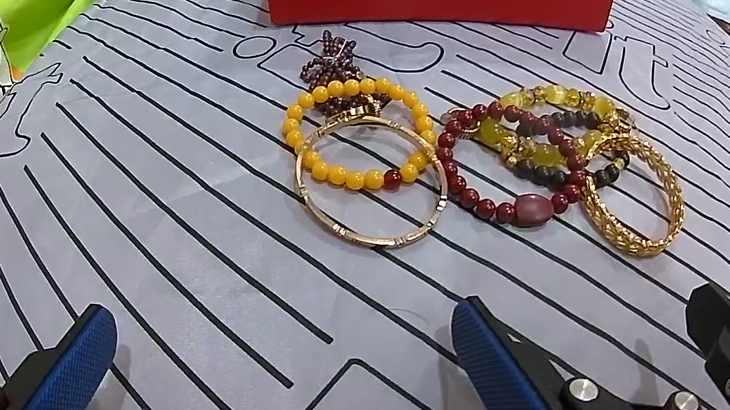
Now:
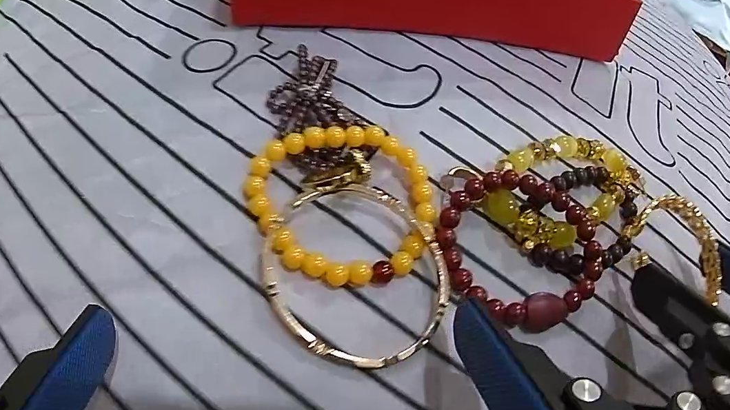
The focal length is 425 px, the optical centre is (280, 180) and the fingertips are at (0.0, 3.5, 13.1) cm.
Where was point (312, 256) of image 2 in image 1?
[334, 168]
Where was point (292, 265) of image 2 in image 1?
[320, 177]
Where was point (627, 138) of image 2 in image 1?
[619, 88]
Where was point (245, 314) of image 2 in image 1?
[283, 214]
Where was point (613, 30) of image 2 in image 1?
[598, 0]
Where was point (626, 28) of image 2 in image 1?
out of view
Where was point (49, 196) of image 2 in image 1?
[127, 147]
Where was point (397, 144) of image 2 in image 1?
[402, 90]
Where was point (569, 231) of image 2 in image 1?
[553, 153]
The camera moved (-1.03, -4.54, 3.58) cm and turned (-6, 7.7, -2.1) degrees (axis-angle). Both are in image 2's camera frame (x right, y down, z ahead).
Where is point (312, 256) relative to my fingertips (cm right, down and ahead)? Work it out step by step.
In image 1: (334, 168)
Lens distortion: small
With the camera's turn undone = (334, 168) rotated by (6, -7.7, 2.1) degrees = (278, 124)
Shift in y = 124 − 256 = -132 px
Pixels from centre = 124 − 180 = -56 px
Depth = (focal length × move down − pixels from centre × move ahead) ÷ shift = (425 × (-4.54) − (-56) × 3.58) ÷ (-132) = (-1929.5 − (-200.48)) ÷ (-132) = -1729.02 ÷ (-132) = 13.1 cm
Right of the camera = (x − centre x) × depth ÷ focal length = (312 − 280) × 13.1 ÷ 425 = 1.0 cm
Down from the camera = (y − centre y) × depth ÷ focal length = (256 − 180) × 13.1 ÷ 425 = 2.3 cm
Offset = (right, down, depth) − fingertips = (1.0, 2.3, 13.1) − (0.0, 3.5, 13.1) = (1.0, -1.2, 0.0) cm
Would closing now pinch that exact spot? maybe
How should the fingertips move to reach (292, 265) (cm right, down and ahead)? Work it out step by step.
In image 1: (320, 177)
Lens distortion: small
With the camera's turn undone = (320, 177) rotated by (6, -7.7, 2.1) degrees = (264, 133)
Shift in y = 133 − 265 = -132 px
Pixels from centre = 133 − 180 = -47 px
Depth = (focal length × move down − pixels from centre × move ahead) ÷ shift = (425 × (-4.54) − (-47) × 3.58) ÷ (-132) = (-1929.5 − (-168.26)) ÷ (-132) = -1761.24 ÷ (-132) = 13.3 cm
Right of the camera = (x − centre x) × depth ÷ focal length = (292 − 280) × 13.3 ÷ 425 = 0.4 cm
Down from the camera = (y − centre y) × depth ÷ focal length = (265 − 180) × 13.3 ÷ 425 = 2.7 cm
Offset = (right, down, depth) − fingertips = (0.4, 2.7, 13.3) − (0.0, 3.5, 13.1) = (0.4, -0.8, 0.2) cm
Would closing now pinch that exact spot? yes
